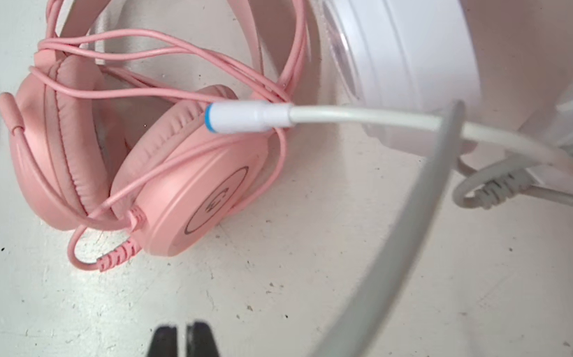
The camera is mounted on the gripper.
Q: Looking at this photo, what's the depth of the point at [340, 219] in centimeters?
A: 33.6cm
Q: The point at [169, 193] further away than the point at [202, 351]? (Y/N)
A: Y
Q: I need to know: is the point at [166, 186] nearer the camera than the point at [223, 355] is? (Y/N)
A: Y
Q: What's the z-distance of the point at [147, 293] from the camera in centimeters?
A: 33.5cm
